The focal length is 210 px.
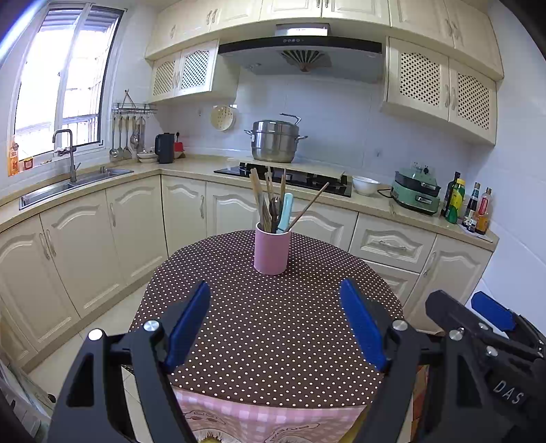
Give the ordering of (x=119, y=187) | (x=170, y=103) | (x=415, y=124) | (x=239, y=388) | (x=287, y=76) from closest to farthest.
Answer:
(x=239, y=388), (x=119, y=187), (x=415, y=124), (x=287, y=76), (x=170, y=103)

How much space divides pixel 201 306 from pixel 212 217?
1164 millimetres

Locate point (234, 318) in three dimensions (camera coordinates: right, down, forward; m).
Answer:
(-0.072, 0.178, 0.356)

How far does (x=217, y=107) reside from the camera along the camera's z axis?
1.543 meters

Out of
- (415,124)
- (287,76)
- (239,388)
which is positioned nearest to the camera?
(239,388)

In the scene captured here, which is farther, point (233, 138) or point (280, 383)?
point (233, 138)

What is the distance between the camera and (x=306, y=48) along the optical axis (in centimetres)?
81.6

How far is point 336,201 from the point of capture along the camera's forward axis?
91.0 centimetres

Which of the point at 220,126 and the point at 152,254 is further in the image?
the point at 220,126

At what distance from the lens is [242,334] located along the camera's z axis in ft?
1.062

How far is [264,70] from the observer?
1.270 m

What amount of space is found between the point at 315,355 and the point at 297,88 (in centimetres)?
157.3

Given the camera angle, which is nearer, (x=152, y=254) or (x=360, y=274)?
(x=360, y=274)

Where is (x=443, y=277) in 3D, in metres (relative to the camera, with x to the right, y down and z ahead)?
(0.878, 0.284, 0.806)

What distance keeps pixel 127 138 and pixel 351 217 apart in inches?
71.16

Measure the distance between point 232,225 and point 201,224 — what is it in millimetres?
234

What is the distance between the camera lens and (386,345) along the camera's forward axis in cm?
6.5

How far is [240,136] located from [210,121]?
34.0cm

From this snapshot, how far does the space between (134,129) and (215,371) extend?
76.08 inches

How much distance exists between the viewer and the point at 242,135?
159.2 cm

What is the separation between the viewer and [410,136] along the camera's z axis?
3.731ft

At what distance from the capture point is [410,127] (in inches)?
43.93

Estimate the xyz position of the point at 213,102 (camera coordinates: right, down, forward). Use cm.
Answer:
(-51.3, -103.6, 157.7)
